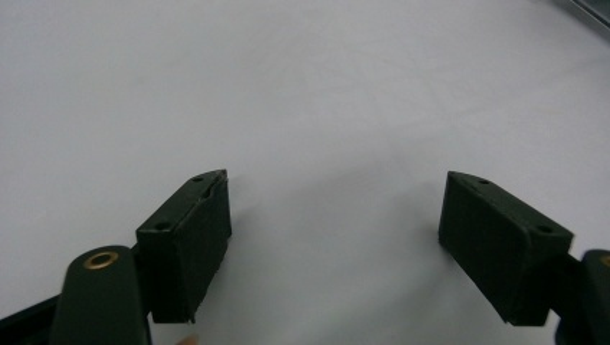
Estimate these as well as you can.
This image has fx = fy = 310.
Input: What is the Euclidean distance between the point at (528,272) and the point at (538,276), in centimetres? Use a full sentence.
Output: The point at (538,276) lies at a distance from the point at (528,272) of about 0.3 centimetres.
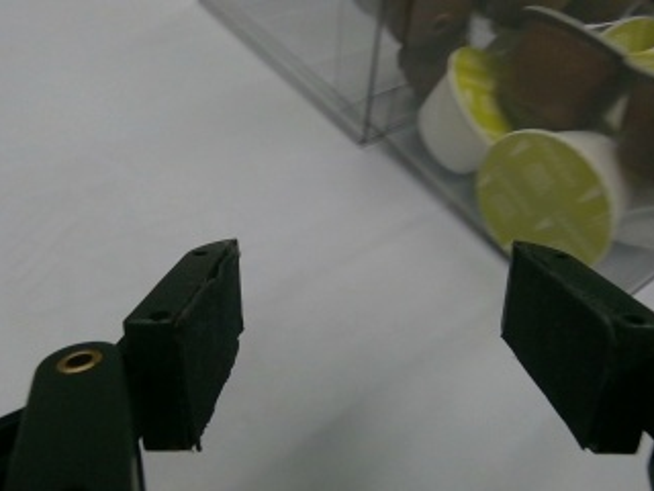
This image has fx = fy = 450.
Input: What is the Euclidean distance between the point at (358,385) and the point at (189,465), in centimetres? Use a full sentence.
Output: The point at (189,465) lies at a distance from the point at (358,385) of about 6.9 centimetres.
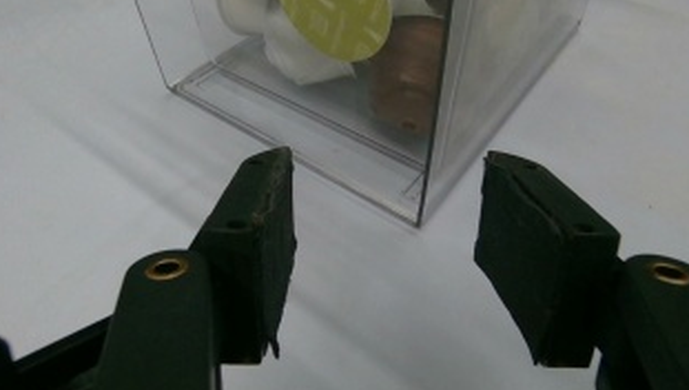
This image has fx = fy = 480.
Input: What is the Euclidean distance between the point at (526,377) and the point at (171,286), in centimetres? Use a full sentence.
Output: The point at (171,286) lies at a distance from the point at (526,377) of about 12.9 centimetres.
